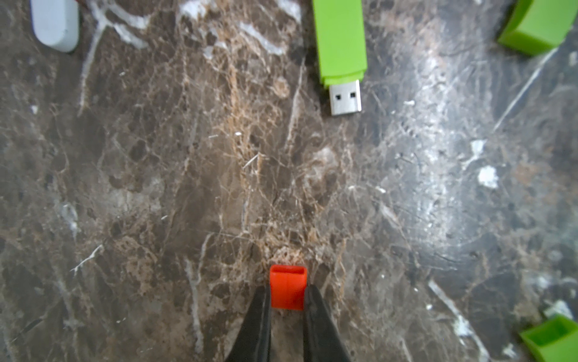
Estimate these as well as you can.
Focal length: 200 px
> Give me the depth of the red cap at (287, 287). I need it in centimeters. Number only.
9
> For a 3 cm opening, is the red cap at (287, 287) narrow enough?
Yes.
